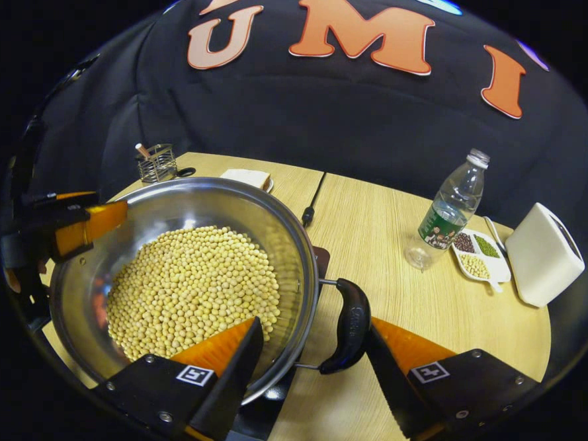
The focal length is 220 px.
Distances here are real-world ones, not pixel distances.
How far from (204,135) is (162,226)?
0.618 metres

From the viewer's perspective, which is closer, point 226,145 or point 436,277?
point 436,277

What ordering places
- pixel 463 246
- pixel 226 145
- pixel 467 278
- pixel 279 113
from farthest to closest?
1. pixel 226 145
2. pixel 279 113
3. pixel 463 246
4. pixel 467 278

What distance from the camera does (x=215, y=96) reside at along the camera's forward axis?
56.6 cm

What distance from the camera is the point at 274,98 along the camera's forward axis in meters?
0.542

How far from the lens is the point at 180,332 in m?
0.152

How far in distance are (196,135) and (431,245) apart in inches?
33.36

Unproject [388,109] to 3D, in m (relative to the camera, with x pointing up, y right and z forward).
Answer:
(0.348, 0.248, 0.460)

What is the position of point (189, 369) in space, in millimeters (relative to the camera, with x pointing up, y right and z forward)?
(-74, -49, 62)

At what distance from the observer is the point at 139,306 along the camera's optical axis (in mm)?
164

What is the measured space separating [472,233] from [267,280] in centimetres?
48.3

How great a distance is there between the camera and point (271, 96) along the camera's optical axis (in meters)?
0.541

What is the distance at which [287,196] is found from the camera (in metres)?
0.444

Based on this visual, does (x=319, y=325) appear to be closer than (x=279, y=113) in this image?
Yes

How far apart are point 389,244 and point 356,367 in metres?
0.254

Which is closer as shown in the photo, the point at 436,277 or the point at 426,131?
the point at 436,277

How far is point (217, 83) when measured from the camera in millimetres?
528

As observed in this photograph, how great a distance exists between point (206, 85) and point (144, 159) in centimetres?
40.3

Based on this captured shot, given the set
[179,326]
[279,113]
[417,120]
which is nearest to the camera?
[179,326]

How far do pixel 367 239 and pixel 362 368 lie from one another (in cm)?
25.6

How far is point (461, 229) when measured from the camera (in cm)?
24.1

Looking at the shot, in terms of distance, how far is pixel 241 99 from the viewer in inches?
22.22

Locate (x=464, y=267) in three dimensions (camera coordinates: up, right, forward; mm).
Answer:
(-92, 307, 282)
